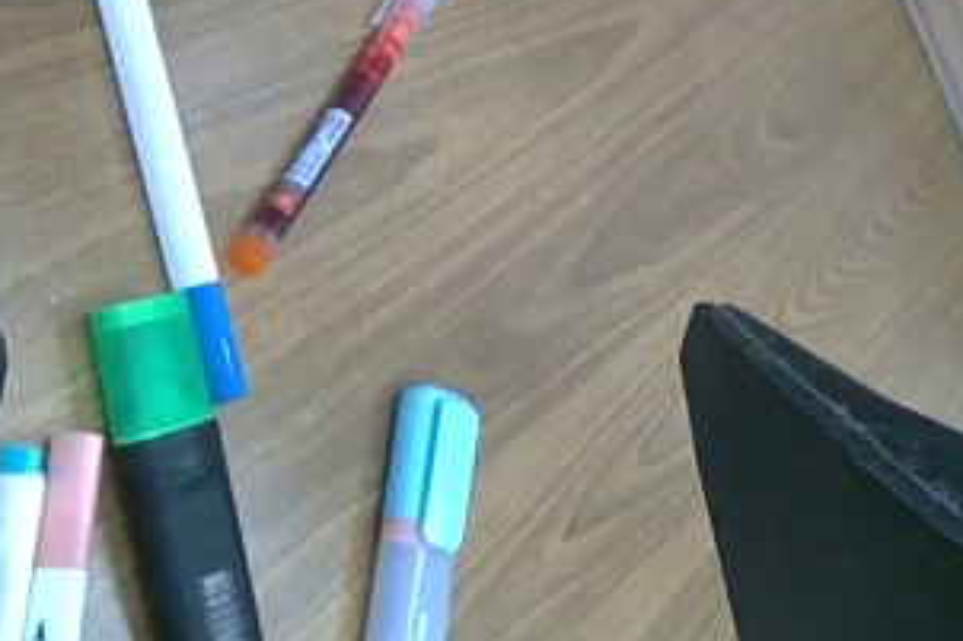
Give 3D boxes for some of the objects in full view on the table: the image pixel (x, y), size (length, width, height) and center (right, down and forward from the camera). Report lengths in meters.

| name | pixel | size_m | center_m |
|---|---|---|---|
| black marker green cap | [151, 365] | [0.032, 0.023, 0.017] | [-0.082, 0.012, 0.301] |

